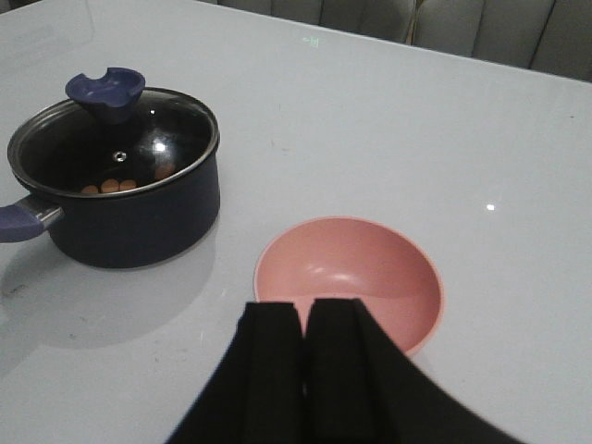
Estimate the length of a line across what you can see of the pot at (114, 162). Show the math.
True size: about 16.8 cm
Edges: (102, 266), (128, 69)
Size in the image = sqrt((128 - 102)^2 + (266 - 69)^2) = 199 px
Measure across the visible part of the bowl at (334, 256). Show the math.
True size: about 13.4 cm
Edges: (261, 256), (443, 301)
Size in the image = sqrt((443 - 261)^2 + (301 - 256)^2) = 187 px
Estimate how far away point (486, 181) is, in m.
0.520
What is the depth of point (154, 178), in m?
0.461
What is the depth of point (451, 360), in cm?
34.7
